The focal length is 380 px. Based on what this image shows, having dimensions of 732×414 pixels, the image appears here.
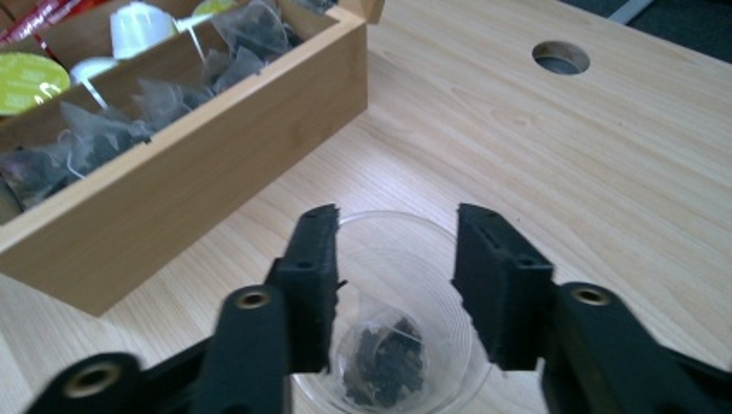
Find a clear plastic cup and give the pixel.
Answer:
(406, 311)

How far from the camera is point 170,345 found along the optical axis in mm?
203

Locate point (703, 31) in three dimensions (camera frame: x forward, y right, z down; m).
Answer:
(1.430, 1.292, -0.669)

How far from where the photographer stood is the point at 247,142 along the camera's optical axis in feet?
0.731

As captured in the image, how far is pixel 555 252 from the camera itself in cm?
23.0

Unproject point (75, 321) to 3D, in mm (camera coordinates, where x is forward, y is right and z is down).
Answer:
(210, -164, 65)

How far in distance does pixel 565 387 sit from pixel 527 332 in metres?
0.012

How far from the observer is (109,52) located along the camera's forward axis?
0.886ft

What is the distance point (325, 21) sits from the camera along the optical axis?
24.8 cm

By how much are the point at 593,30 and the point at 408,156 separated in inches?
9.56

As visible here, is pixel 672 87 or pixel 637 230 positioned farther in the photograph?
pixel 672 87

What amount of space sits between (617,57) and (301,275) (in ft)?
1.254

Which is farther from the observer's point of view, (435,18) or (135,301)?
(435,18)

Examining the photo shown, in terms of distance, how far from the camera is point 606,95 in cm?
30.7

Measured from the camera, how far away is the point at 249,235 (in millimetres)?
240

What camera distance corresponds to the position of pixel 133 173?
178 millimetres

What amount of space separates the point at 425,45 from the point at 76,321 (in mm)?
335

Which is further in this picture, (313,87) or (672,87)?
(672,87)

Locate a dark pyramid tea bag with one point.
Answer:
(385, 363)
